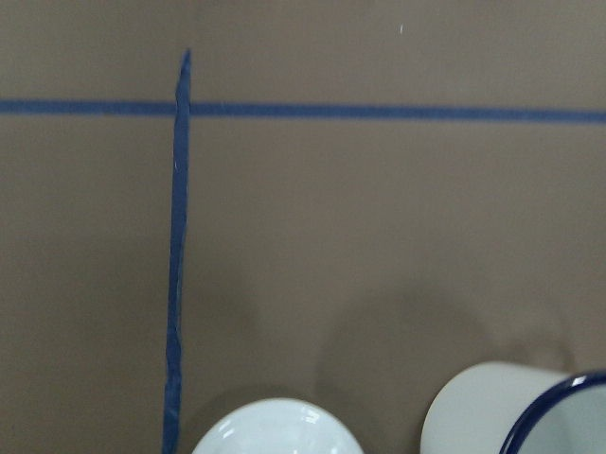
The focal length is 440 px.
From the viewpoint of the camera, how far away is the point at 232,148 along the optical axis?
0.311m

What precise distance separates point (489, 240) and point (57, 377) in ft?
0.989

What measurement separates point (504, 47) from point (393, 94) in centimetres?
10.7

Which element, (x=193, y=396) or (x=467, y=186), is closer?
(x=193, y=396)

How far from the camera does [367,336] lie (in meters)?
0.296

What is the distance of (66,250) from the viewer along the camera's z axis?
0.283 meters

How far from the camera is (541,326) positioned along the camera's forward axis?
0.313 metres

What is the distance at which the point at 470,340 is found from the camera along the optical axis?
0.997 ft

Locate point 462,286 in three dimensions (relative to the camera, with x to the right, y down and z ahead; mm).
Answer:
(112, 40, 311)

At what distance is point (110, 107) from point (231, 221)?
0.116 metres

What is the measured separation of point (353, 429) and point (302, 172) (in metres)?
0.175

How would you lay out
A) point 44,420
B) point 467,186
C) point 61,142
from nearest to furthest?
point 44,420
point 61,142
point 467,186

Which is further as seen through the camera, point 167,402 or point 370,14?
point 370,14

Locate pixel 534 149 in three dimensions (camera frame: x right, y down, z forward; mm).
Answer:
(179, -62, 342)

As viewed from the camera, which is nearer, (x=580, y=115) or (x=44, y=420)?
(x=44, y=420)

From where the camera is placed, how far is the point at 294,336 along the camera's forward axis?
0.289 meters

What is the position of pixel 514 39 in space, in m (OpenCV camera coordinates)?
(0.173, -0.156, 0.360)

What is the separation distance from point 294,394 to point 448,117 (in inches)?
9.10

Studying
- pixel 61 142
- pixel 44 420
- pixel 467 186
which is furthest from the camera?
pixel 467 186

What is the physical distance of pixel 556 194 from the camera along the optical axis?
13.25 inches

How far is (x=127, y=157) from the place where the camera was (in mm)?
300

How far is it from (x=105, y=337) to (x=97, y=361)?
0.015 meters

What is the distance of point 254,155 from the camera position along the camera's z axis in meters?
0.312
